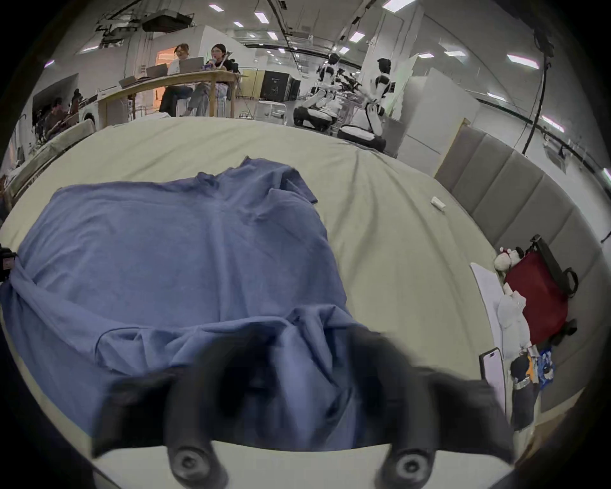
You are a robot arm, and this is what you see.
Relative to the camera, point (304,250) sits at a depth of 7 inches.
Of the two, point (336,320) and point (450,151), the one nearest the camera is point (336,320).
Point (286,282) lies at roughly 6 inches from the camera.
The depth at point (441,140) is 76 inches.
